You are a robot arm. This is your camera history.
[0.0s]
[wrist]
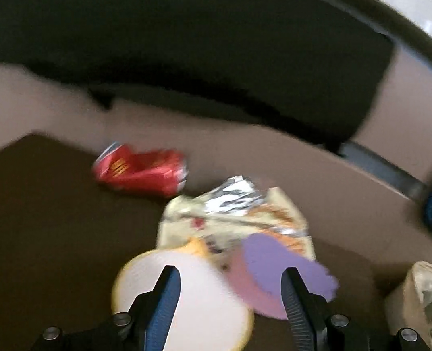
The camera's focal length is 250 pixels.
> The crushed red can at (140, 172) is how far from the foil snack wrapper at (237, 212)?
11.8 cm
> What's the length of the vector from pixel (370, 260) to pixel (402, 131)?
20.7 cm
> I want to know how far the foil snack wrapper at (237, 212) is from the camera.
28.3 cm
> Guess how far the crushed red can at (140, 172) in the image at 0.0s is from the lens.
26.1 cm
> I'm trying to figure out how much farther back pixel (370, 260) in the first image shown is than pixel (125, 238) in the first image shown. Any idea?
9.2 cm
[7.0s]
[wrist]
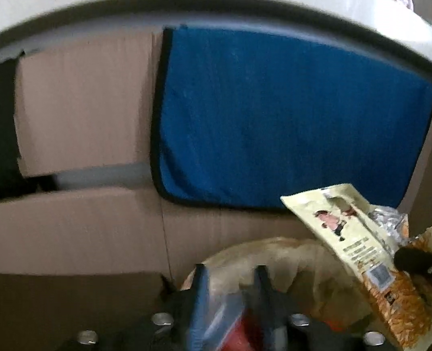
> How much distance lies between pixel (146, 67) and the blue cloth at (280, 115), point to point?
13.5 cm
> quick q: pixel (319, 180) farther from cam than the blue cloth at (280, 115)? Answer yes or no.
yes
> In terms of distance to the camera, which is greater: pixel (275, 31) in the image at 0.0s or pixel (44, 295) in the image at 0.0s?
pixel (275, 31) in the image at 0.0s
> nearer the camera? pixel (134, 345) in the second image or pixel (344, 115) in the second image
pixel (134, 345) in the second image
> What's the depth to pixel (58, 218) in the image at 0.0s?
21.3 cm
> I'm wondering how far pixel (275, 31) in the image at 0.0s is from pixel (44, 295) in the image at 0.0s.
30.8 cm
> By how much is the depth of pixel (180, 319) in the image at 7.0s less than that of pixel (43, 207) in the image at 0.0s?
14.5 cm
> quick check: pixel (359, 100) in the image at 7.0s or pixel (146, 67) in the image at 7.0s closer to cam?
pixel (146, 67) in the image at 7.0s
